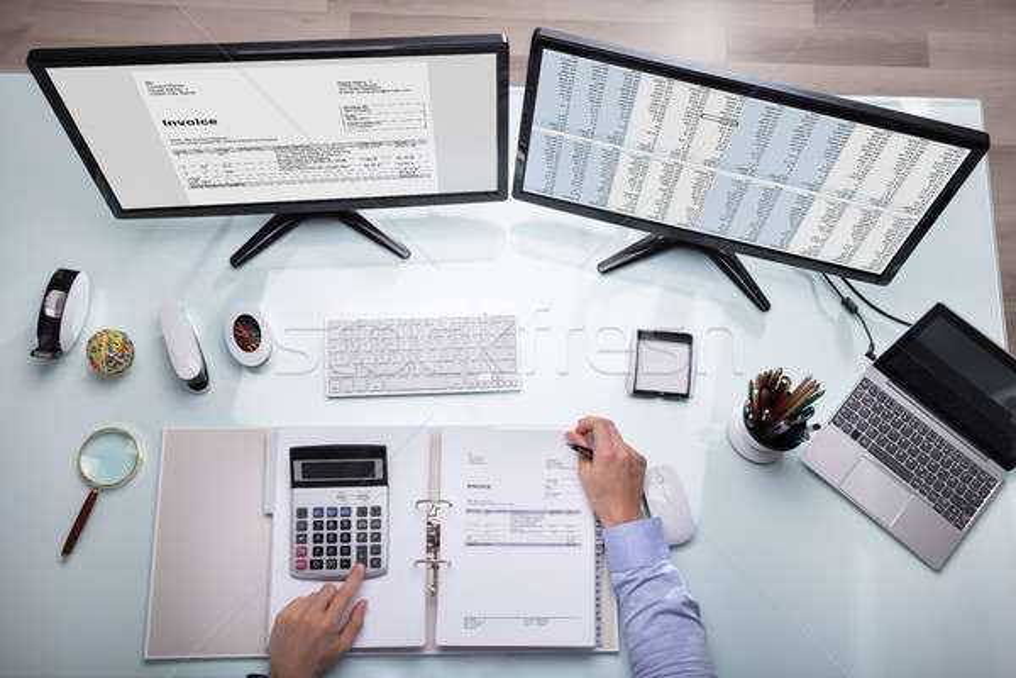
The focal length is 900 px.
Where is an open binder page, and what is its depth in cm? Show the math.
Position in the image: (515, 543)
Edges: (502, 429), (527, 646)
Apparent size = sqrt((527 - 502)^2 + (646 - 429)^2) = 218 px
True size ≈ 29.0 cm
Distance = focal length * true size / apparent size = 900 * 29.0 / 218 = 119.7 cm
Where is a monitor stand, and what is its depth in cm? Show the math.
Position in the image: (295, 221)
Edges: (229, 258), (408, 248)
Apparent size = sqrt((408 - 229)^2 + (258 - 248)^2) = 179 px
True size ≈ 26.6 cm
Distance = focal length * true size / apparent size = 900 * 26.6 / 179 = 133.7 cm
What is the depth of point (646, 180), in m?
1.212
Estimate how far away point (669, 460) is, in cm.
125.5
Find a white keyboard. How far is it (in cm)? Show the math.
Position in the image: (422, 355)
Edges: (325, 358), (517, 351)
Apparent size = sqrt((517 - 325)^2 + (358 - 351)^2) = 192 px
True size ≈ 27.1 cm
Distance = focal length * true size / apparent size = 900 * 27.1 / 192 = 127.0 cm
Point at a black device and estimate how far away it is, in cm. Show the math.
Position in the image: (285, 126)
Edges: (61, 122), (505, 129)
Apparent size = sqrt((505 - 61)^2 + (129 - 122)^2) = 444 px
True size ≈ 56.8 cm
Distance = focal length * true size / apparent size = 900 * 56.8 / 444 = 115.1 cm
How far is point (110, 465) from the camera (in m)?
1.226
